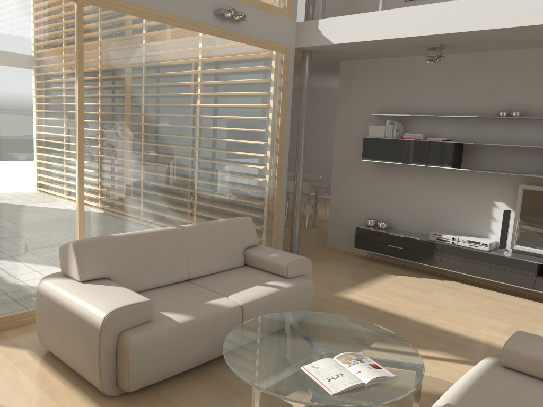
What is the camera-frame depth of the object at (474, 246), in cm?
548.3
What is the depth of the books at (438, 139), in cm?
566.7
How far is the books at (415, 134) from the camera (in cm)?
584.3
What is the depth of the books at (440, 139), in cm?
565.3
